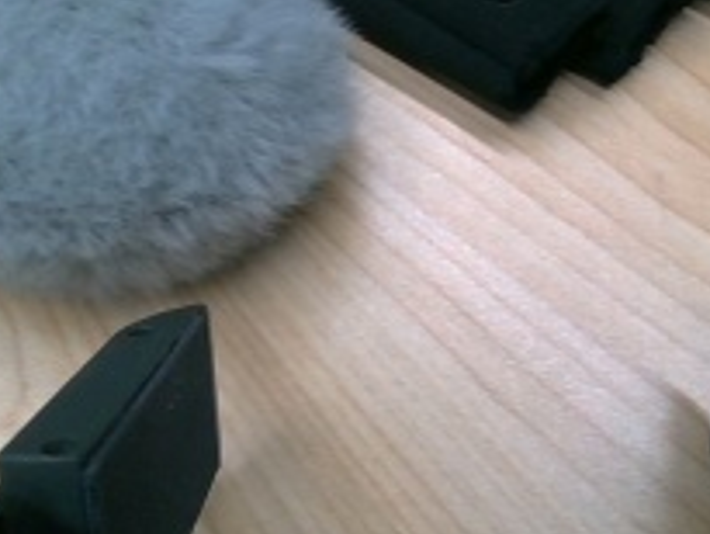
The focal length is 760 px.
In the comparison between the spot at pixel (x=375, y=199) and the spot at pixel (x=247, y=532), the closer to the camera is the spot at pixel (x=247, y=532).
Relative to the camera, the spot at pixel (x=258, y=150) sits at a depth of 0.11m.
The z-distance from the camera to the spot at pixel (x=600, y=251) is 0.12m.
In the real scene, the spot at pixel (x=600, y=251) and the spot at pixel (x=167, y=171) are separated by 0.07m, point to point.
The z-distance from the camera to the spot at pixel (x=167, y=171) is 0.11m.
